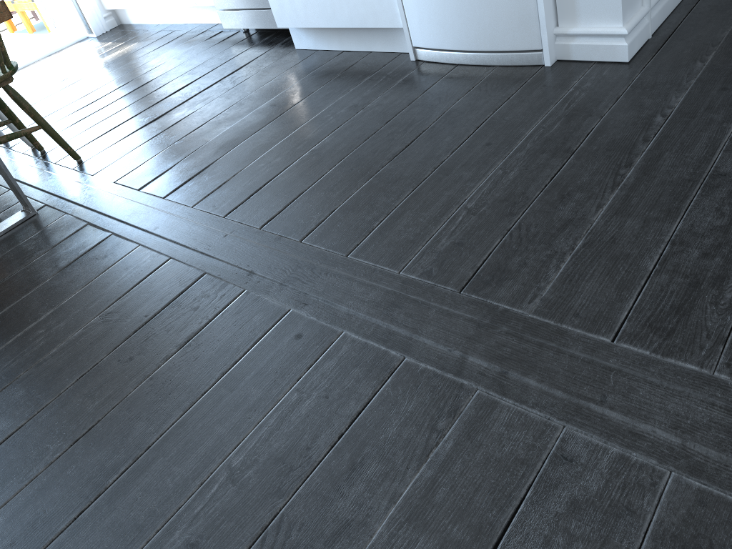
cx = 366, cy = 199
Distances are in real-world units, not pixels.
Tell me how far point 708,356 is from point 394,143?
3.88ft

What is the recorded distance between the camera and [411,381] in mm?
1235

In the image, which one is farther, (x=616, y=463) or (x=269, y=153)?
(x=269, y=153)

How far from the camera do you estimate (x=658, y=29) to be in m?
2.26

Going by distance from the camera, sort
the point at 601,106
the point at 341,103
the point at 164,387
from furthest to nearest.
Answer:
the point at 341,103 → the point at 601,106 → the point at 164,387

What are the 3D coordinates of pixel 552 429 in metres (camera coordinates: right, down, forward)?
(0.32, 0.39, 1.07)

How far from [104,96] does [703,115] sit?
2.89 m

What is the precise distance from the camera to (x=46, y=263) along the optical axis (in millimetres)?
2022

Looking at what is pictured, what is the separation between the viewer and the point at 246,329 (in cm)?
149

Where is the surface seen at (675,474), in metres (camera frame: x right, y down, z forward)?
(0.47, 0.42, 0.96)

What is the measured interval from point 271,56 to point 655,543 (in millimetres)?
2751

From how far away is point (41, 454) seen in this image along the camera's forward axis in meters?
1.34

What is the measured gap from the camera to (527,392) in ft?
3.75

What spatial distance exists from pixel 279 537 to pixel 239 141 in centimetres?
161

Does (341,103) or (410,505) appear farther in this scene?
(341,103)

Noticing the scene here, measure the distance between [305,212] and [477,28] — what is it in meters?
1.00

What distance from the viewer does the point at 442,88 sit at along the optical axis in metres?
2.32

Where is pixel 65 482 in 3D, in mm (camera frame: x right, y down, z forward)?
(-599, 563, 1254)

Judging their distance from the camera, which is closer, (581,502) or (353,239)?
(581,502)

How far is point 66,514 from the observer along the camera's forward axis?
1.19 m

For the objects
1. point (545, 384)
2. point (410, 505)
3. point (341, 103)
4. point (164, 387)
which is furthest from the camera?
point (341, 103)

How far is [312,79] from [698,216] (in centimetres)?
175

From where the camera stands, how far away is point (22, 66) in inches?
176
